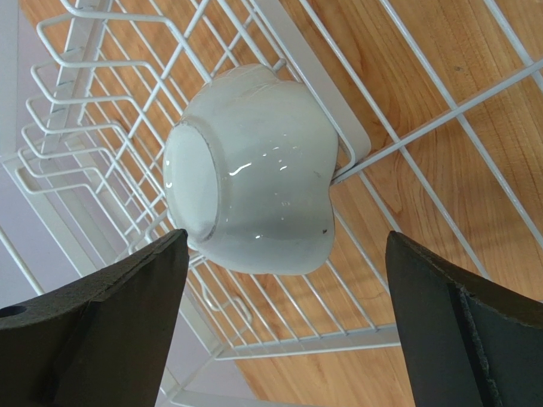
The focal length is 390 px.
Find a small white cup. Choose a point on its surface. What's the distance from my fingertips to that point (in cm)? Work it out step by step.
Where the fingertips would meet: at (287, 245), depth: about 14.9 cm
Small white cup: at (250, 150), depth: about 14.7 cm
Ahead = object depth - fingertip depth = 14.7 - 14.9 = -0.2 cm
Right of the fingertips: about -1.4 cm
Down from the fingertips: about -3.6 cm
Total distance = sqrt(ahead^2 + right^2 + down^2) = sqrt((-0.2)^2 + (-1.4)^2 + (-3.6)^2) = 3.9 cm
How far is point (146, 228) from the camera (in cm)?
38.5
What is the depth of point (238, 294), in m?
0.40
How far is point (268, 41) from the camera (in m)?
0.23
